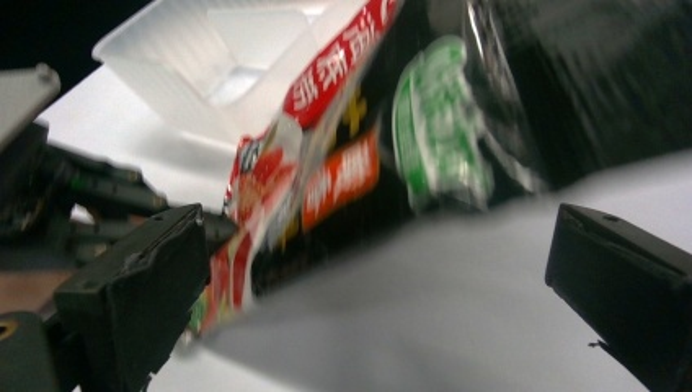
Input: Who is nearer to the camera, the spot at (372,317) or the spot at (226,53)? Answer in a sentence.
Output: The nearer one is the spot at (372,317).
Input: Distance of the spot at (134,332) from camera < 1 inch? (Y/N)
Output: N
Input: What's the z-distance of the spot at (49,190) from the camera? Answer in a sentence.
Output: It's 7.1 inches away.
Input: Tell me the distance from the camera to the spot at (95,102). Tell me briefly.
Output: Depth: 17.7 inches.
